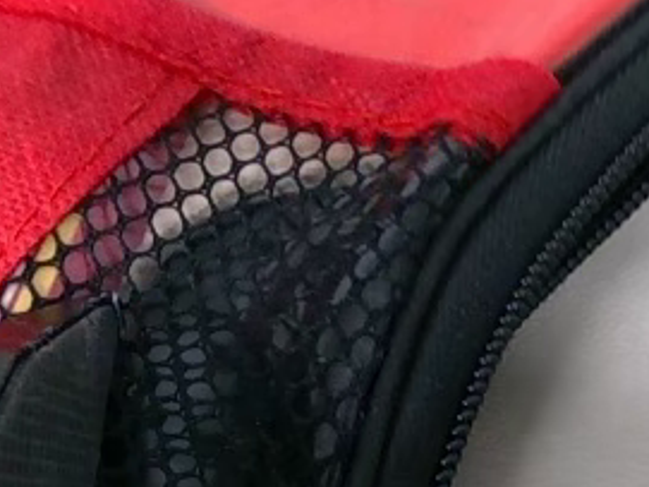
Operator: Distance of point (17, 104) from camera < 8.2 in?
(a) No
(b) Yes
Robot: (b) Yes
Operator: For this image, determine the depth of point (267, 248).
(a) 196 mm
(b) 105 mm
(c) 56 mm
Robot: (b) 105 mm
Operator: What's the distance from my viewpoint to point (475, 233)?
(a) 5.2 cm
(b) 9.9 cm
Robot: (b) 9.9 cm
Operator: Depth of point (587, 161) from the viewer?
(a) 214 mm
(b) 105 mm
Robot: (b) 105 mm
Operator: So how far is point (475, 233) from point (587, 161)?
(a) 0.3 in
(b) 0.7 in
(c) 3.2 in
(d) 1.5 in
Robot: (b) 0.7 in
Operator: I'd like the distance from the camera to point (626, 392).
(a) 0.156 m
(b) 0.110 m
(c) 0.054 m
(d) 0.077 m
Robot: (b) 0.110 m
